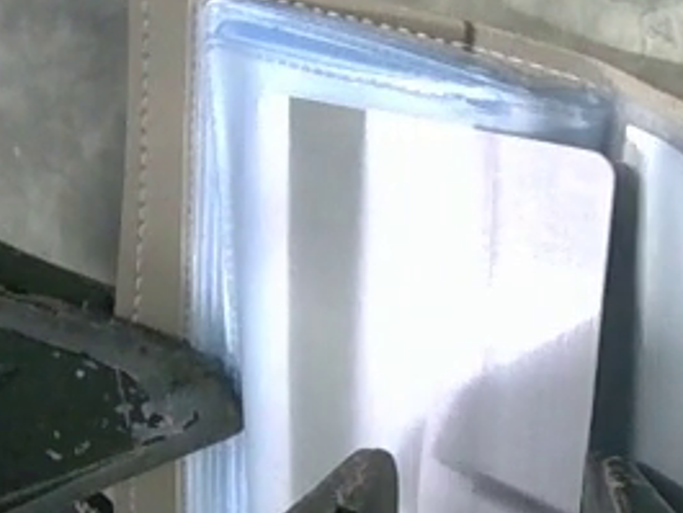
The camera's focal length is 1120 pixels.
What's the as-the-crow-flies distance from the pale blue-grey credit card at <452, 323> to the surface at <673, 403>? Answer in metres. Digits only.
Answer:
0.033
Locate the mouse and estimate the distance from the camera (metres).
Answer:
mouse not visible
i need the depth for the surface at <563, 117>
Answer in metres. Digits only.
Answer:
0.137
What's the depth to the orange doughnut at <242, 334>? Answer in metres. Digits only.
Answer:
not visible
